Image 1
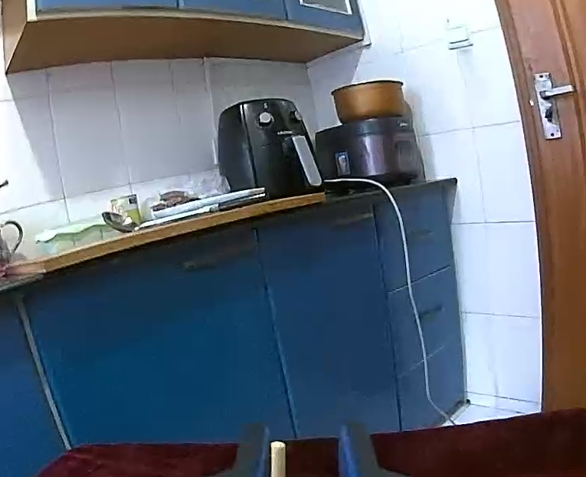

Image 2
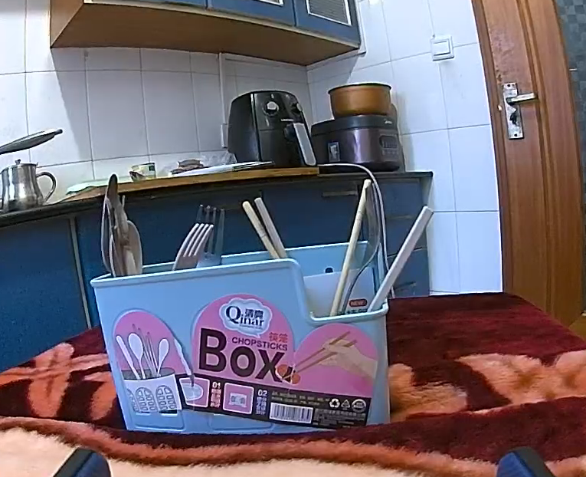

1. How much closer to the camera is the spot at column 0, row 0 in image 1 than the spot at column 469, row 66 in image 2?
1.6 feet
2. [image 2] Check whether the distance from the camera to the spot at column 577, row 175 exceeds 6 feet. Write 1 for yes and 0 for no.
0
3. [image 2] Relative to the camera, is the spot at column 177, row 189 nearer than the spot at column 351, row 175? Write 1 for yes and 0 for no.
1
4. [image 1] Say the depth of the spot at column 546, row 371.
4.0 feet
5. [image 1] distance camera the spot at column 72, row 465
1.4 feet
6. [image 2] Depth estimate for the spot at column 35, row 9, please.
3.9 feet
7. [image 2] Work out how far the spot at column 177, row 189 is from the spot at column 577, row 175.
3.7 feet
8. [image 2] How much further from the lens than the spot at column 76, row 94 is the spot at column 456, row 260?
1.1 feet
